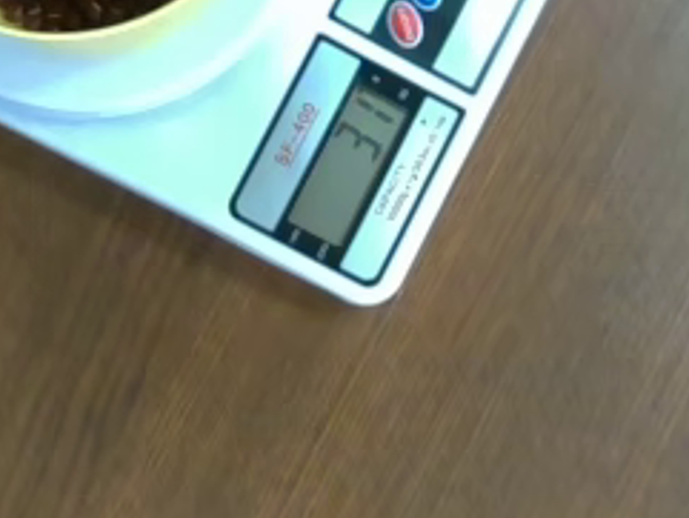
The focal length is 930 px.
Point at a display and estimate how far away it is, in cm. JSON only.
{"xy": [361, 141], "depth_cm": 30.8}
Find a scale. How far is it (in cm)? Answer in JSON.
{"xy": [284, 121], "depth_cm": 30.7}
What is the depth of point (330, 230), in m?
0.306
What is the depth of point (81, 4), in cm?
29.2
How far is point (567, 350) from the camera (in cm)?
31.5
